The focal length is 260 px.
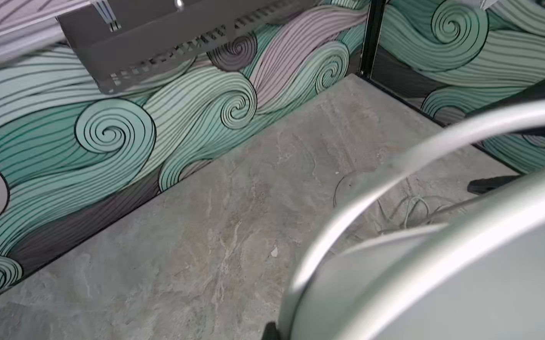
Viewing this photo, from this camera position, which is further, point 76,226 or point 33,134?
point 76,226

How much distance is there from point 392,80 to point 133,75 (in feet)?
2.570

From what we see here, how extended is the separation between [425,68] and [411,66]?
4.8 centimetres

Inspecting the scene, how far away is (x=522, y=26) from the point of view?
533 millimetres

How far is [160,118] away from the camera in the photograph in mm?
610

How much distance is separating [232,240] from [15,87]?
0.443m

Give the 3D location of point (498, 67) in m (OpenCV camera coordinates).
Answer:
(0.530, -0.224, 0.598)

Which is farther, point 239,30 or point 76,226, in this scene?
point 76,226

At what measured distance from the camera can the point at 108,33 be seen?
16.87 inches

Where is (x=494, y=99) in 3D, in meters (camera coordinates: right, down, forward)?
(0.557, -0.163, 0.634)

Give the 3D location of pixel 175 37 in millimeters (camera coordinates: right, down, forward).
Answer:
(-132, -170, 374)

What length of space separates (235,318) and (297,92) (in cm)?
61.1

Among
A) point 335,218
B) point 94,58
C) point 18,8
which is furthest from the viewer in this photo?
point 18,8

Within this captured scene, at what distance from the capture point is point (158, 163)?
2.189ft

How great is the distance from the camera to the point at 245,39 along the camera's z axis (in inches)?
24.50

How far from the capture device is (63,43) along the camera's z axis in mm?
441

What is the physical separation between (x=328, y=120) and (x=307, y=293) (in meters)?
0.731

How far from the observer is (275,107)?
0.798 metres

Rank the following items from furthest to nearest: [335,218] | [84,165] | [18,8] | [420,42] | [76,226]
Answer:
[420,42], [76,226], [84,165], [18,8], [335,218]

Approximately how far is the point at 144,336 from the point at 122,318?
0.206ft

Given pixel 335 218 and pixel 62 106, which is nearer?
pixel 335 218

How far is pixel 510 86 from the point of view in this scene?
59.3 centimetres

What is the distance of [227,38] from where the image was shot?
41.6 cm
